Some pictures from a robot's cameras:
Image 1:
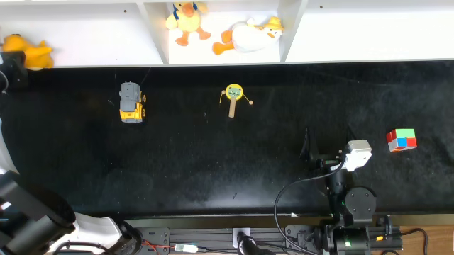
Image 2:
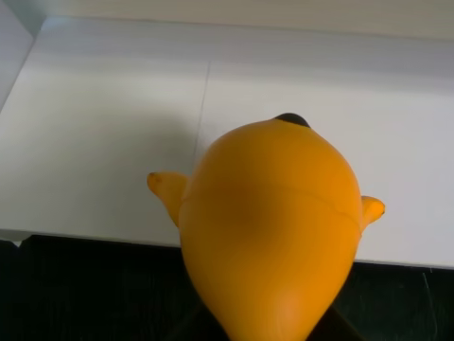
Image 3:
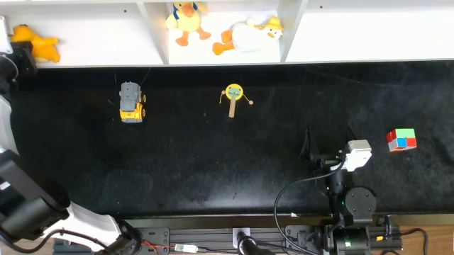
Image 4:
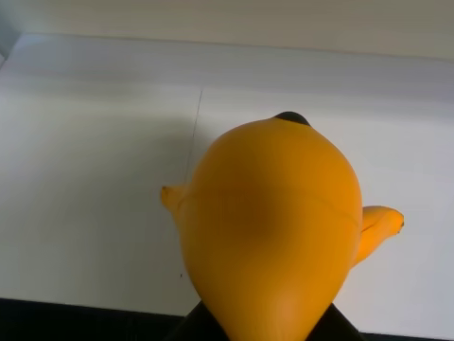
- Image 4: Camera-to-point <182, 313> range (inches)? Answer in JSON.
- {"result_in": 6.5}
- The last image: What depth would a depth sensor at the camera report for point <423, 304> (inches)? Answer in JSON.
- {"result_in": 6.2}
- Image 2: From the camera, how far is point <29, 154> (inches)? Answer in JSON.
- {"result_in": 9.3}
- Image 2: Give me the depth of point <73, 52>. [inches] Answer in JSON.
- {"result_in": 10.7}
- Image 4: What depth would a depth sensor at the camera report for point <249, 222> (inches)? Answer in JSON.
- {"result_in": 2.7}
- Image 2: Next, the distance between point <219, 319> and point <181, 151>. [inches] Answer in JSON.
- {"result_in": 6.9}
